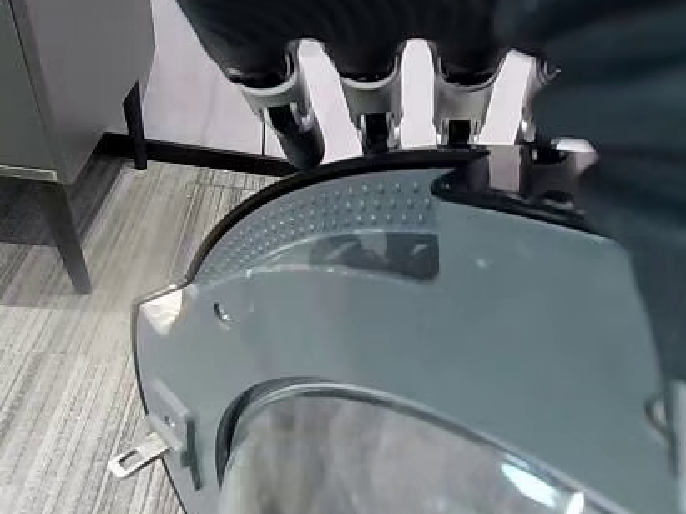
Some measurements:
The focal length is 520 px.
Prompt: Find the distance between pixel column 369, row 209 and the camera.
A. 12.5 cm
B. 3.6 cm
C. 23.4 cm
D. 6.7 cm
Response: A

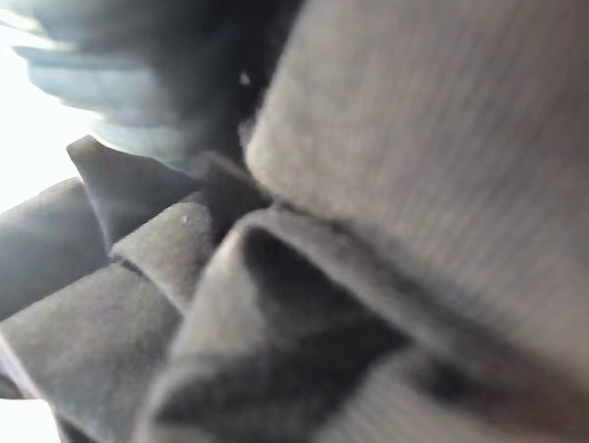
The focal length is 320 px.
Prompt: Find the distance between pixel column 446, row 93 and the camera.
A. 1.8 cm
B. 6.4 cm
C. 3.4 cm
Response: B

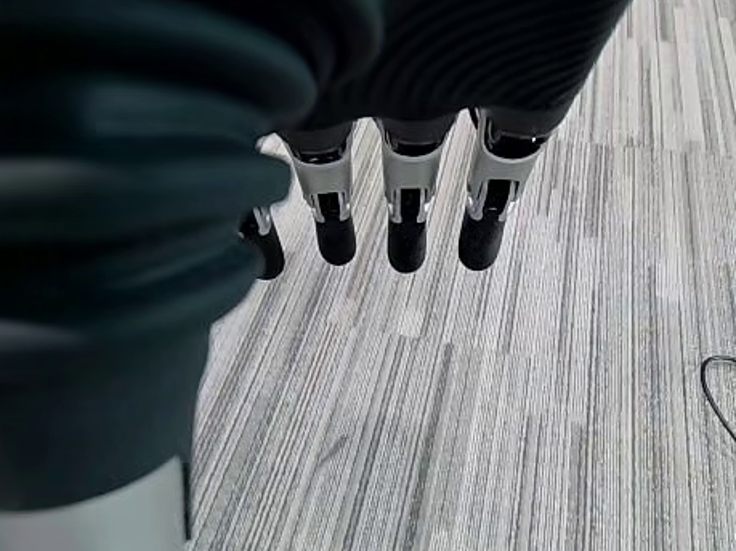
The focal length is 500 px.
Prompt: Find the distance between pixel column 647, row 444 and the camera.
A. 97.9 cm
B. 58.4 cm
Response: B

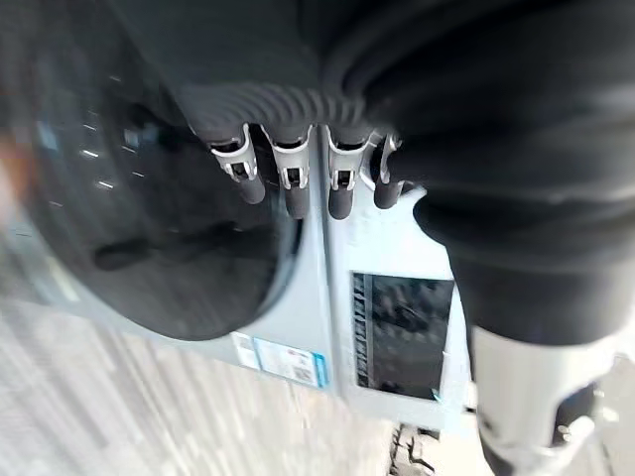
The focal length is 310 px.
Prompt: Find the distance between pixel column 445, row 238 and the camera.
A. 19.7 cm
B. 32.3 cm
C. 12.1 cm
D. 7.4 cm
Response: D

